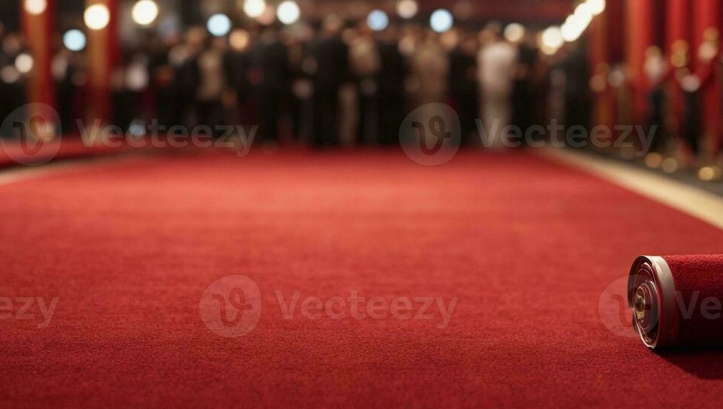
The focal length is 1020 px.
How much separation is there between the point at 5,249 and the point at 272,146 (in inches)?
335

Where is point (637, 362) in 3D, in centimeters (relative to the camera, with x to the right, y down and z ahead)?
(55, 31, 202)

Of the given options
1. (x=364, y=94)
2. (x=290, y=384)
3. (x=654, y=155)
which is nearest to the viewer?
(x=290, y=384)

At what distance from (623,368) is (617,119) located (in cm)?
1224

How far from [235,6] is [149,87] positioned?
26.6 ft

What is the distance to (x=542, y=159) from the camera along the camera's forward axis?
10.4 metres

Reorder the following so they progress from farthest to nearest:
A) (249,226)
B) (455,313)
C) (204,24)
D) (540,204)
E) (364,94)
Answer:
(204,24), (364,94), (540,204), (249,226), (455,313)

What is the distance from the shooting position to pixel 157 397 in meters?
1.79

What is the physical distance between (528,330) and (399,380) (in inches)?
20.8

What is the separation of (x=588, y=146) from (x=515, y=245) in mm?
9697

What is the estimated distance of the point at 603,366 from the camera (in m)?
1.99

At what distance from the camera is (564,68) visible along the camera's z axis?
45.4 feet

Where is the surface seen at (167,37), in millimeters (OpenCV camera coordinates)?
(-2511, -2168, 13210)

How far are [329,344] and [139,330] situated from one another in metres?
0.46

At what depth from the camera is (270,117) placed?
11911 mm

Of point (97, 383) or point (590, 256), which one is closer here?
point (97, 383)

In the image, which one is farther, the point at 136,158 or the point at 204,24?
the point at 204,24

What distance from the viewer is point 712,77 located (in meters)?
7.28

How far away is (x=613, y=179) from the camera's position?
287 inches

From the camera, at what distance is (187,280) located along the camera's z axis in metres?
3.03

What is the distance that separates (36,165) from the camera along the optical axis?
8267 millimetres

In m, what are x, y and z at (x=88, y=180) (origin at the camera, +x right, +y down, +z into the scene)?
(-1.90, -0.17, 7.13)

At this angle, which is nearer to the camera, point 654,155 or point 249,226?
point 249,226
